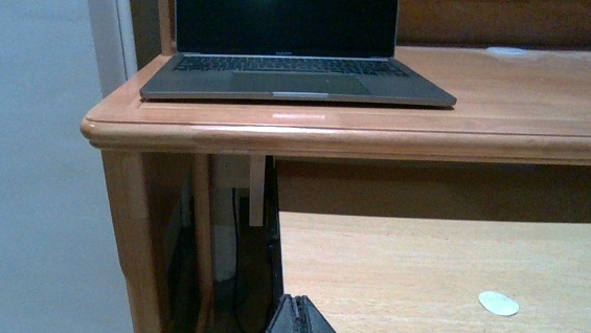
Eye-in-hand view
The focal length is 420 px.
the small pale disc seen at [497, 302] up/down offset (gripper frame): down 0.12 metres
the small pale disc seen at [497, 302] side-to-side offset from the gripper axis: right 0.16 metres
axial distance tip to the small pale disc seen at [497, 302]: 0.14 metres
